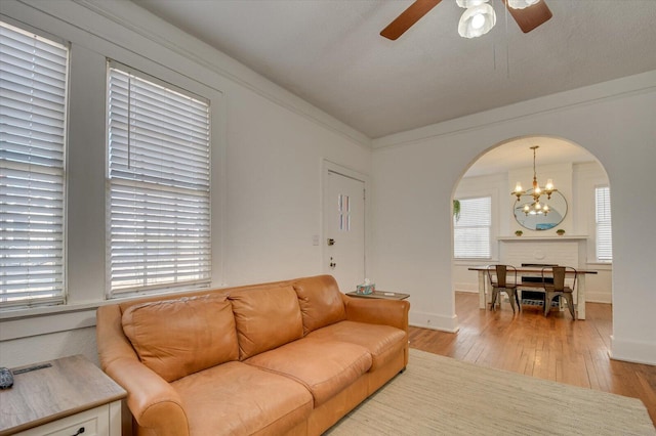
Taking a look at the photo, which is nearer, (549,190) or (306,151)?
(306,151)

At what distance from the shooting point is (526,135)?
12.8ft

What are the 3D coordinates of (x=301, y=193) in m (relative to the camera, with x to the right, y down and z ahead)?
(-0.31, -0.28, 3.70)

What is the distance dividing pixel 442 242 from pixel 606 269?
14.2 ft

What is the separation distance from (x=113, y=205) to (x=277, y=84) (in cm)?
207

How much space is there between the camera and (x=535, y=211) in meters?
6.62

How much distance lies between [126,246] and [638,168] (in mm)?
4791

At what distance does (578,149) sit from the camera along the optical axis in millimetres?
5746

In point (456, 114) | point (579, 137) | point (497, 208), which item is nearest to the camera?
point (579, 137)

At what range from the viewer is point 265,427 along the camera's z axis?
1484mm

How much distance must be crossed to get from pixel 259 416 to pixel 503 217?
294 inches

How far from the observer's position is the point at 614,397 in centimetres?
251

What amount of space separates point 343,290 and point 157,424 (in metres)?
3.26

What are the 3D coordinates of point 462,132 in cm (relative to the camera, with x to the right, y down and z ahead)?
(186, -118, 436)

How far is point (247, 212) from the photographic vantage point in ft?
9.92

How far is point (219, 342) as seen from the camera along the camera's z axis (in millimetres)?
2031

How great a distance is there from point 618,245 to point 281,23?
13.1 ft

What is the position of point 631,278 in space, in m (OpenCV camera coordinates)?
(3.17, 0.64, 3.29)

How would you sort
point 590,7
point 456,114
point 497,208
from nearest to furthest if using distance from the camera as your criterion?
point 590,7
point 456,114
point 497,208

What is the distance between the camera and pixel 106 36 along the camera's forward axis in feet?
6.87

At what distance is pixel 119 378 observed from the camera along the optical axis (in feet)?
4.77

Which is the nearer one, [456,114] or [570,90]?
[570,90]

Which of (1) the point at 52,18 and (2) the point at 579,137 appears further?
(2) the point at 579,137
